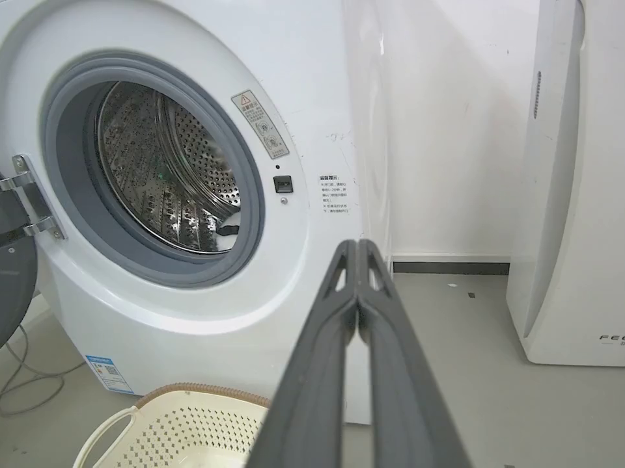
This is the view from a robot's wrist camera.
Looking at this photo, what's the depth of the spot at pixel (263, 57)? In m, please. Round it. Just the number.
0.33
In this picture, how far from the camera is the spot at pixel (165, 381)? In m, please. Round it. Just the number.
0.67
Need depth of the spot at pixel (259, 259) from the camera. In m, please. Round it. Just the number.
0.48
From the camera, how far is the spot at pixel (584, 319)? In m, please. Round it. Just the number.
0.53
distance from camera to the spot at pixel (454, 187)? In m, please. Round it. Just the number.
0.83
